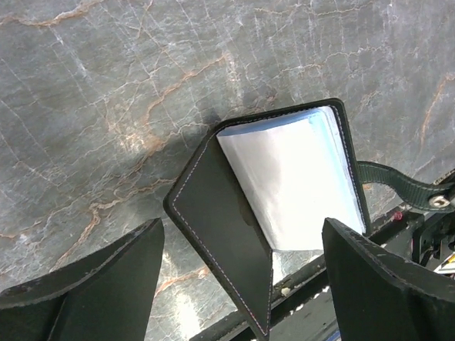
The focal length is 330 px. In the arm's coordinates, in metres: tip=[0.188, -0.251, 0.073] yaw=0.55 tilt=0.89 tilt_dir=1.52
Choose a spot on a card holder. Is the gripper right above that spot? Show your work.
Card holder: pixel (209, 211)
Where the gripper would land: (216, 215)
Offset right in the picture ≈ -0.004 m
Offset up in the picture ≈ 0.003 m
Picture right, in the arm's axes = (cos(yaw), sin(yaw)) = (cos(0.55), sin(0.55)) = (0.853, 0.523)
Picture up, in the arm's axes = (-sin(yaw), cos(yaw)) = (-0.523, 0.853)
Move = offset right × picture right + offset up × picture up = -0.004 × (0.853, 0.523) + 0.003 × (-0.523, 0.853) = (-0.005, 0.000) m
New position = tip + move = (0.188, -0.251) + (-0.005, 0.000) = (0.183, -0.251) m
Distance to move = √((-0.005)² + 0.000²) = 0.005 m
Lined up (within 0.02 m)? 0.005 < 0.02, so yes
